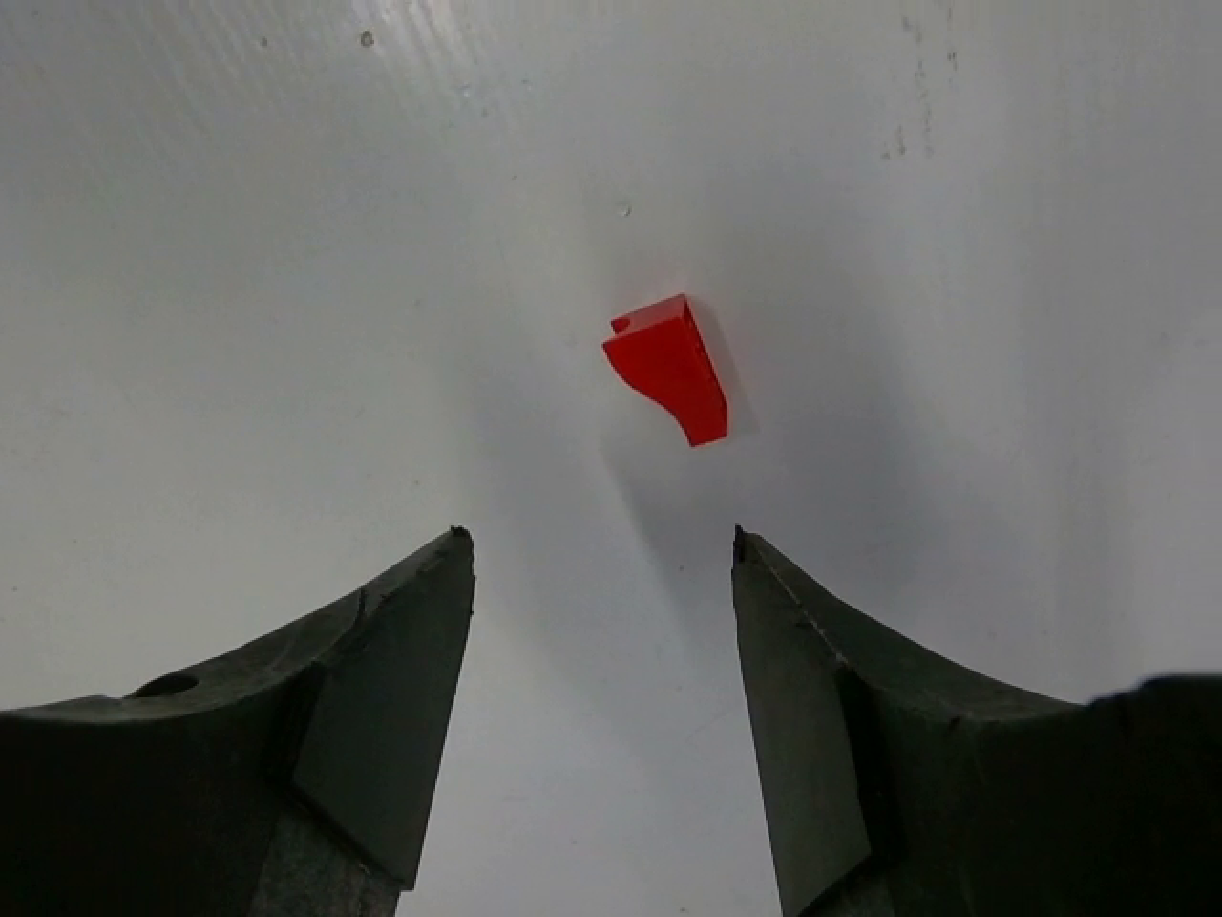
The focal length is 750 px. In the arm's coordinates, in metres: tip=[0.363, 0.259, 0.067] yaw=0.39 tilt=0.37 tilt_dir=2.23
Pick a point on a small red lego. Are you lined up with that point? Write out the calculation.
Small red lego: at (655, 352)
Going straight down, the gripper lands at: (628, 428)
Offset right in the picture ≈ 0.007 m
Offset up in the picture ≈ 0.026 m
Picture right, in the arm's axes = (cos(yaw), sin(yaw)) = (cos(0.39), sin(0.39)) = (0.925, 0.380)
Picture up, in the arm's axes = (-sin(yaw), cos(yaw)) = (-0.380, 0.925)
Move = offset right × picture right + offset up × picture up = 0.007 × (0.925, 0.380) + 0.026 × (-0.380, 0.925) = (-0.003, 0.027) m
Goal = tip + move = (0.363, 0.259) + (-0.003, 0.027) = (0.360, 0.286) m
Distance to move = √((-0.003)² + 0.027²) = 0.027 m
Lined up (within 0.02 m)? 0.027 ≥ 0.02, so no
